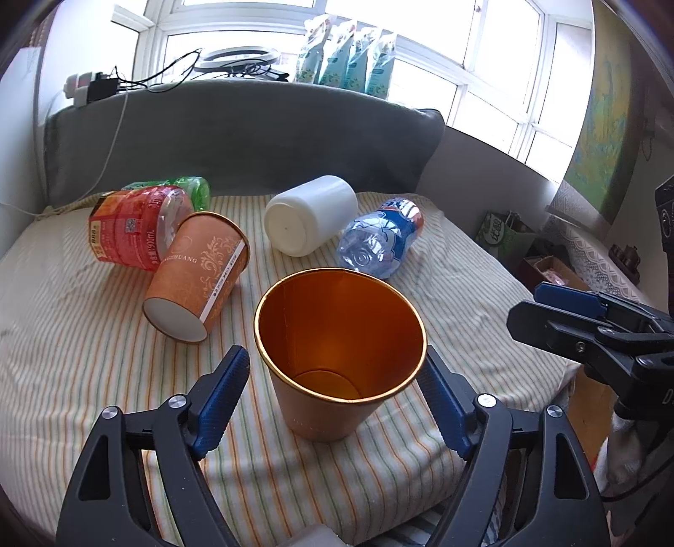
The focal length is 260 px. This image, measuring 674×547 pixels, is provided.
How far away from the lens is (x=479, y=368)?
19.3cm

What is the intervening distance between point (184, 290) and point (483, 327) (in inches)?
10.77

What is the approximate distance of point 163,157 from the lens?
1.101 feet

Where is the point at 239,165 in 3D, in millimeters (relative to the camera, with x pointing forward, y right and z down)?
(400, -162, -199)

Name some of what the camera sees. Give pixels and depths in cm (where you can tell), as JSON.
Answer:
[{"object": "white cup", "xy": [310, 221], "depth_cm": 24.2}, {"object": "blue bottle", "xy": [378, 248], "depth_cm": 22.7}, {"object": "grey backrest", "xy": [253, 139], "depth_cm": 38.0}, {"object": "red bottle", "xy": [135, 227], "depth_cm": 16.8}, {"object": "green bottle", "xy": [192, 192]}]

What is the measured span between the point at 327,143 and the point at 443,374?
0.44 meters

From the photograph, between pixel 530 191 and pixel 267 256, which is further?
pixel 530 191

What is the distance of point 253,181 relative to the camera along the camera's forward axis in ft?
1.40

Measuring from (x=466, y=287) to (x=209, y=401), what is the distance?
30.0 cm

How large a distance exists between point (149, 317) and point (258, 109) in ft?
1.21

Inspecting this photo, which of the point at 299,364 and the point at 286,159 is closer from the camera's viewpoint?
the point at 299,364

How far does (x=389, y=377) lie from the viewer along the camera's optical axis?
12.0cm

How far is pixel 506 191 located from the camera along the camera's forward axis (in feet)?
2.04

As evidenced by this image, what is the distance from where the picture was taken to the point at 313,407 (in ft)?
0.27

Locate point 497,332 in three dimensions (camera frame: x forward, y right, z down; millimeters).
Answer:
(237, 179, 57)

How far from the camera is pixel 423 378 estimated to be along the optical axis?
101 mm

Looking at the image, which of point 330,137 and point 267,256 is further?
point 330,137

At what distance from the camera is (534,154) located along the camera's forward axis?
4.338 feet
